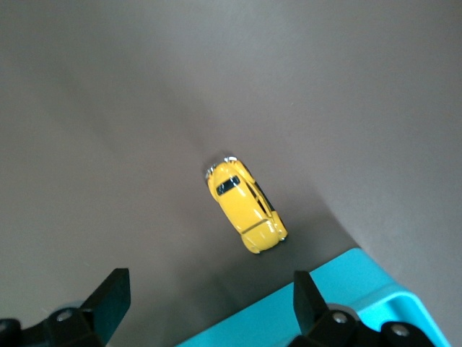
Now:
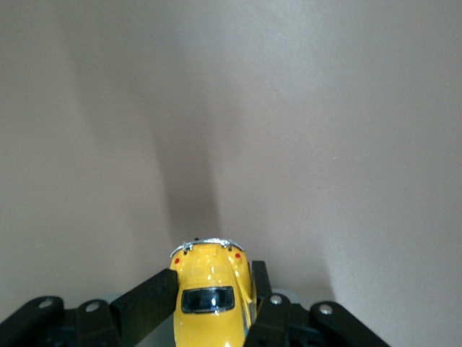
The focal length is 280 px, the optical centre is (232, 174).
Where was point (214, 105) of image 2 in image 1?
[178, 97]
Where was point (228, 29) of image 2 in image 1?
[165, 31]
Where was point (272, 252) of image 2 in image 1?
[270, 201]
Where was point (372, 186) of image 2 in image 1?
[333, 115]
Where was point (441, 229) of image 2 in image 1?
[406, 130]
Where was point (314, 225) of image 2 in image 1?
[297, 166]
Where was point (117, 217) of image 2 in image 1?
[137, 217]
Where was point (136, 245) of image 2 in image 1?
[160, 234]
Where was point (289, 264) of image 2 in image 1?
[289, 206]
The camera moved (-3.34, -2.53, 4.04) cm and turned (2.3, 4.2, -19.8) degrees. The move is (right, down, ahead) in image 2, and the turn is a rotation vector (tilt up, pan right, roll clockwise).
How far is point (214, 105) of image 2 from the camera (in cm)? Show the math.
In image 1: (178, 97)
Lens distortion: small
With the camera's turn undone = (178, 97) rotated by (-2.3, -4.2, 19.8) degrees = (185, 91)
Parallax in x = 185 - 214 = -29 px
Pixels from centre = 185 - 232 = -47 px
Depth = (focal length * move right - pixels from centre * move ahead) / parallax = (280 * (-3.34) - (-47) * 4.04) / (-29) = (-935.2 - (-189.88)) / (-29) = -745.32 / (-29) = 25.7 cm
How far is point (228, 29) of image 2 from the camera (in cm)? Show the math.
In image 1: (165, 31)
Lens distortion: small
With the camera's turn undone = (165, 31) rotated by (-2.3, -4.2, 19.8) degrees = (196, 25)
Parallax in x = 196 - 228 = -32 px
Pixels from centre = 196 - 232 = -36 px
Depth = (focal length * move right - pixels from centre * move ahead) / parallax = (280 * (-3.34) - (-36) * 4.04) / (-32) = (-935.2 - (-145.44)) / (-32) = -789.76 / (-32) = 24.7 cm
